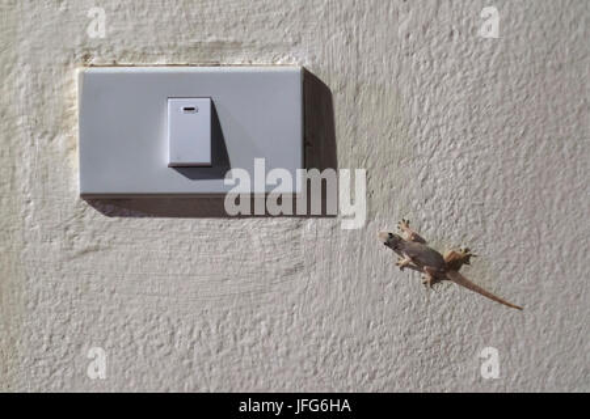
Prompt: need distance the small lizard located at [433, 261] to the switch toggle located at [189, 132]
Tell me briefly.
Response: Just about 14.7 centimeters.

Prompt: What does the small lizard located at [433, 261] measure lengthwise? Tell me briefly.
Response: Best guess, 8.6 centimeters.

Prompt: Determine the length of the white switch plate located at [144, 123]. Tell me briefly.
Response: Best guess, 11.7 centimeters.

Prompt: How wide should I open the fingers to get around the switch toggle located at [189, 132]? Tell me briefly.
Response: About 2.2 centimeters, judging by the image.

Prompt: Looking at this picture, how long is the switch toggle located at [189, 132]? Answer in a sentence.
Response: It measures roughly 3.5 centimeters.

